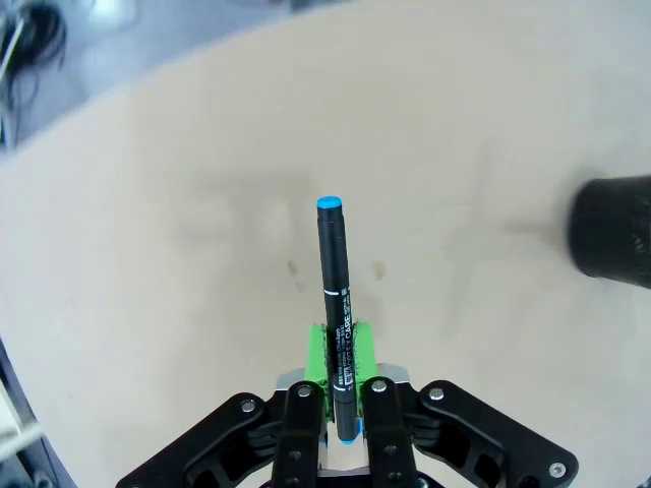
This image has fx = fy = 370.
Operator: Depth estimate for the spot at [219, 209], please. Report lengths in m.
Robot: 0.244 metres
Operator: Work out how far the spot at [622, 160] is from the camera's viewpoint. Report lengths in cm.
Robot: 23.3 centimetres
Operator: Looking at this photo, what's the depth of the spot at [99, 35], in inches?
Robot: 42.4 inches
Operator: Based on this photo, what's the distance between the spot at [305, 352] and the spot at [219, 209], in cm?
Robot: 11.6 centimetres
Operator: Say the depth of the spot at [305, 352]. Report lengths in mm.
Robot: 254 millimetres
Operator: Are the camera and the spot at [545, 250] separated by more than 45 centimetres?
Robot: No
